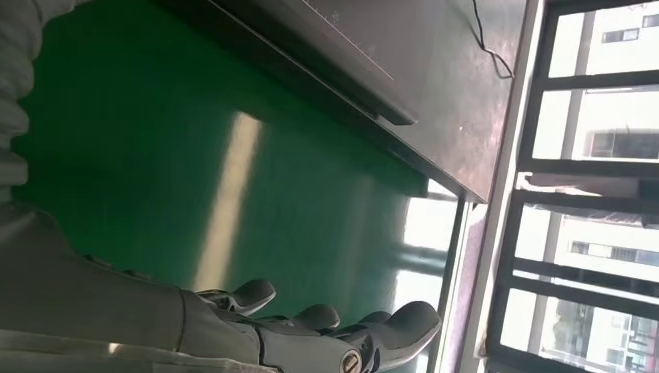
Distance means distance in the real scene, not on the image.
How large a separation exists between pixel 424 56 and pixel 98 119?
0.276 metres

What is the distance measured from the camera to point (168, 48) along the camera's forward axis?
27.6 cm

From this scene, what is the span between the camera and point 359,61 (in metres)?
0.315

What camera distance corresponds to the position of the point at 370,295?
490mm

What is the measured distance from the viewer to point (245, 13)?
0.259m

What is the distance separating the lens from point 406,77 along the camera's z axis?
0.371 m

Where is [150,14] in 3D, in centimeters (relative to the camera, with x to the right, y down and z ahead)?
(-11.0, -10.5, 26.5)

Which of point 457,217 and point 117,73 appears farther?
point 457,217

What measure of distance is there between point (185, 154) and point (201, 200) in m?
0.035

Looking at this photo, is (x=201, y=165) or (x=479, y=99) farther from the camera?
(x=479, y=99)

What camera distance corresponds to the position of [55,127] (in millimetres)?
228

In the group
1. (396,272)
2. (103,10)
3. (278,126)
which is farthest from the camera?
(396,272)

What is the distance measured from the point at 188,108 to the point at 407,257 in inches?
13.90

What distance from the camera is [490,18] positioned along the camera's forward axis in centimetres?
56.3

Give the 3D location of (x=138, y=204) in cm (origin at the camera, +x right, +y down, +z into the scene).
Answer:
(-12.1, 1.2, 26.9)

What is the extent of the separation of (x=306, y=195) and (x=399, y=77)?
0.426 ft

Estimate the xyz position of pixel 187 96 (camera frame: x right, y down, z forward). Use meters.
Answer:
(-0.096, -0.060, 0.290)

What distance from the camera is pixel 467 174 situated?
21.67 inches

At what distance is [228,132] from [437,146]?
0.814ft

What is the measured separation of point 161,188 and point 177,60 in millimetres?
84

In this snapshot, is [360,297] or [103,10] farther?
[360,297]

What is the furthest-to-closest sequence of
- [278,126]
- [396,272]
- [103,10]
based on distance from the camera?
[396,272] → [278,126] → [103,10]

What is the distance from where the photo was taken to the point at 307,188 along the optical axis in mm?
391
